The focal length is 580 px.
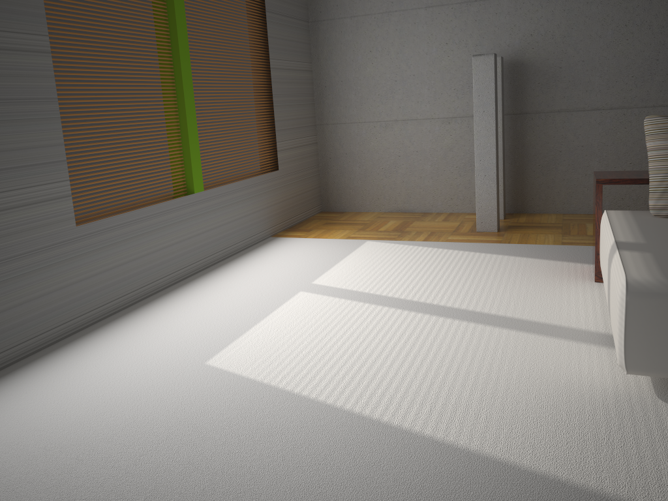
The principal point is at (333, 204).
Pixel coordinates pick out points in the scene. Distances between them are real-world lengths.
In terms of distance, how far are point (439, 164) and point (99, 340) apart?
428 centimetres

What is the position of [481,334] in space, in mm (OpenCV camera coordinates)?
(825, 726, 3222)

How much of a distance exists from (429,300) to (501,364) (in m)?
1.01

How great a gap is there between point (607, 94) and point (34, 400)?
5.62 metres

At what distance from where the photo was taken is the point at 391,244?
539cm

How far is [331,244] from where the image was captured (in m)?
5.55

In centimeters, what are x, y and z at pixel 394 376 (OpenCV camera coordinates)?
(30, 83, 280)

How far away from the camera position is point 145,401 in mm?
2713

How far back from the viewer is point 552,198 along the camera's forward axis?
6.24 meters

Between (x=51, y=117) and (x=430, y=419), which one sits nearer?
(x=430, y=419)

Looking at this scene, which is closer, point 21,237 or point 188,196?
point 21,237

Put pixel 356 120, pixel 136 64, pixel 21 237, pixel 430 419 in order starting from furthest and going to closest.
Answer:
pixel 356 120
pixel 136 64
pixel 21 237
pixel 430 419

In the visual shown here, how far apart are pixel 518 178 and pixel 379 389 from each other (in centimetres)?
423

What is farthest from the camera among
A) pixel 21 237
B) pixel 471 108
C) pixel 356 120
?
pixel 356 120

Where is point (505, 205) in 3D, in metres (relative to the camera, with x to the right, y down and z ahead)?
(1.92, 0.01, 6.44)

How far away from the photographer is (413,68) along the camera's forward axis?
6.54 meters

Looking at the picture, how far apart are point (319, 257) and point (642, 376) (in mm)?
2913

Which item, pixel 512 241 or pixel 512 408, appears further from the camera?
pixel 512 241

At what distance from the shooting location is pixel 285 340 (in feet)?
10.9

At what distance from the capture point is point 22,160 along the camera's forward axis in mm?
3285

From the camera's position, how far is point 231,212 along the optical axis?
5.33m

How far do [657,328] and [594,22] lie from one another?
432cm

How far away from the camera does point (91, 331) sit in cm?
367
